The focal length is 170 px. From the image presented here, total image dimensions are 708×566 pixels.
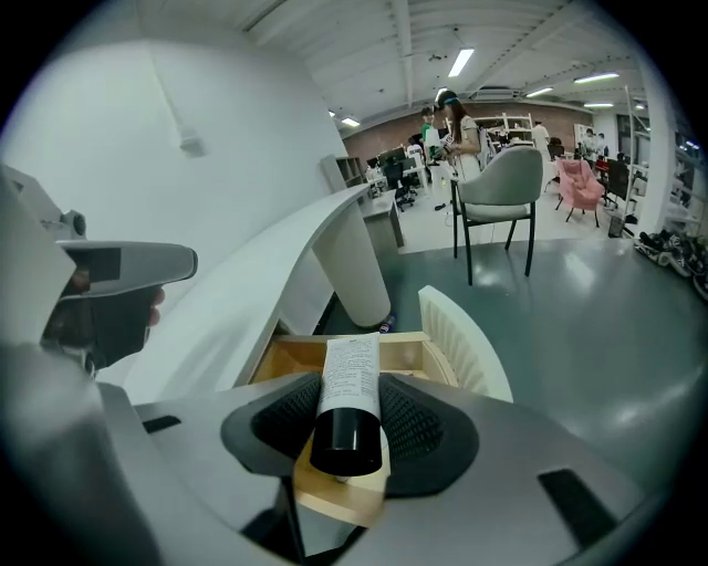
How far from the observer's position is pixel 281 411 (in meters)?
0.064

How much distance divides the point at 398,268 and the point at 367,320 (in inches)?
25.89

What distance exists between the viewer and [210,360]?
12.1 centimetres

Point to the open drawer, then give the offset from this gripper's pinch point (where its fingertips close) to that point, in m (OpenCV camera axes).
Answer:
[291,359], offset (-0.112, 0.086, 0.208)

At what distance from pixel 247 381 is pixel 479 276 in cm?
133.2

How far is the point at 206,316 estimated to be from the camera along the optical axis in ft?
0.673

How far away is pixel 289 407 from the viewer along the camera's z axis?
69mm

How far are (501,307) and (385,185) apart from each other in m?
3.260

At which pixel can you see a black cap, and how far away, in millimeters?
[345,444], 66 millimeters

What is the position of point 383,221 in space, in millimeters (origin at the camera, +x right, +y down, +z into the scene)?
(299, -636, 1454)

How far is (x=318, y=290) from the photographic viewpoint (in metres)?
1.165

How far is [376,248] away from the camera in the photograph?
166.1cm

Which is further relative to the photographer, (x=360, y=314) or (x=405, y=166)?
(x=405, y=166)

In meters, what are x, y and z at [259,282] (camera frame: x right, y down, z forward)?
(-0.124, -0.012, 0.212)

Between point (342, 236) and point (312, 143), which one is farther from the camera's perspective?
point (312, 143)

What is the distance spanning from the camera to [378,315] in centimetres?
98.9

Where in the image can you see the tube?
(352, 376)

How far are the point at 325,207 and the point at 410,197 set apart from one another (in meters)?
4.079

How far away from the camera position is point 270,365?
26.6cm

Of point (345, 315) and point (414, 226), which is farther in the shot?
point (414, 226)
